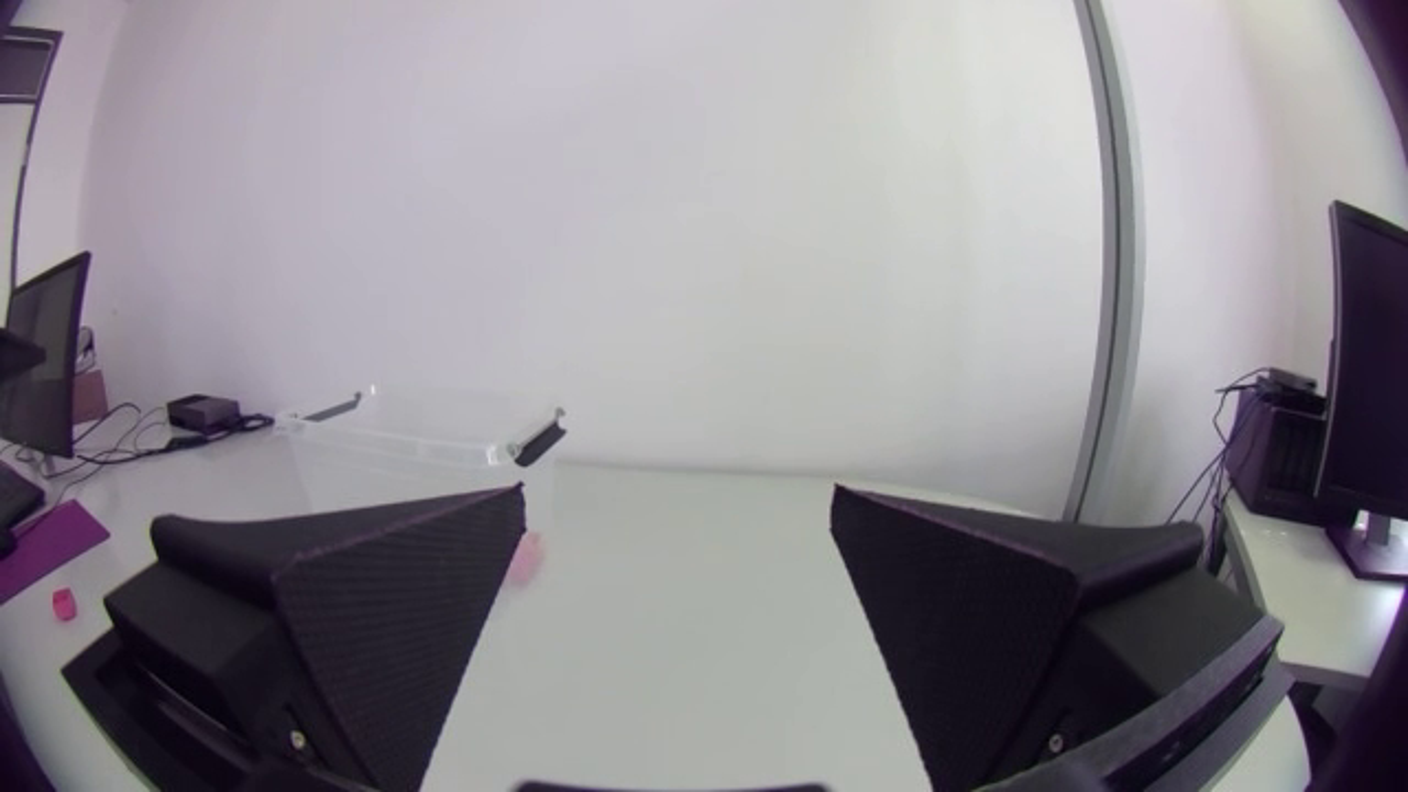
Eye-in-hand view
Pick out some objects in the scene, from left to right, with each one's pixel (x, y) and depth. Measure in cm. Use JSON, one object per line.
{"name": "clear plastic container", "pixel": [370, 445], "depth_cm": 36.4}
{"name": "pink object", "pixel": [526, 562], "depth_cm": 47.4}

